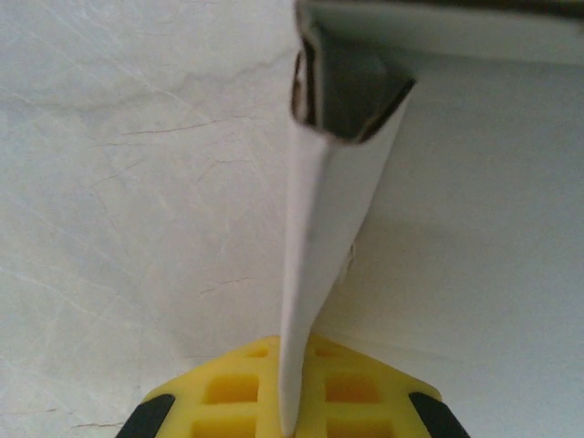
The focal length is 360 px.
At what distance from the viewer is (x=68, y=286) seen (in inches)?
4.63

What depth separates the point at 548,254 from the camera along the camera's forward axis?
0.129m

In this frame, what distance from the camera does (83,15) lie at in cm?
12.5

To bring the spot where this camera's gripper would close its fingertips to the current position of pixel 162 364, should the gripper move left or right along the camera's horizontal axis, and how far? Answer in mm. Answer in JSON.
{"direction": "left", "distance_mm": 42}

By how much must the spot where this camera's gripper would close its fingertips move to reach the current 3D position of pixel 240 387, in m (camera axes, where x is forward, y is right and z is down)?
(-0.021, -0.010, -0.002)

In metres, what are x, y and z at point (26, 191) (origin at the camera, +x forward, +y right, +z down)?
(0.118, -0.087, -0.010)

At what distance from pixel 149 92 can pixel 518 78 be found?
13.4cm

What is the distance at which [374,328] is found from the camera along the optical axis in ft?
0.407

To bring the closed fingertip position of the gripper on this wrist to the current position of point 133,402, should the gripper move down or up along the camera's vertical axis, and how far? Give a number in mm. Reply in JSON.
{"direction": "down", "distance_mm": 25}

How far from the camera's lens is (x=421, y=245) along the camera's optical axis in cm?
12.6

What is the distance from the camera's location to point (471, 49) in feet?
0.418

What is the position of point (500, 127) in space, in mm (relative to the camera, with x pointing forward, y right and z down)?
(129, 78, -34)

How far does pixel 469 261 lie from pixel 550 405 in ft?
0.206

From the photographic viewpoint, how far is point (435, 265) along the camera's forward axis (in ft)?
0.414

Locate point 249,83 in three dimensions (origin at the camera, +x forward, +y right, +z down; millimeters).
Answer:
(129, -13, -49)

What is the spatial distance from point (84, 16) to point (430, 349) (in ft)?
0.552

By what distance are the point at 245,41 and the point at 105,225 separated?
0.269 ft

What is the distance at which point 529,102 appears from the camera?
0.428 ft

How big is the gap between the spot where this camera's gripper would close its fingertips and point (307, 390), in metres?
0.028

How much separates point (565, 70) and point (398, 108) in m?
0.067

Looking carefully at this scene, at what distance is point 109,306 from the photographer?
0.389 ft

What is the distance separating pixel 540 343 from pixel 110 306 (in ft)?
0.501
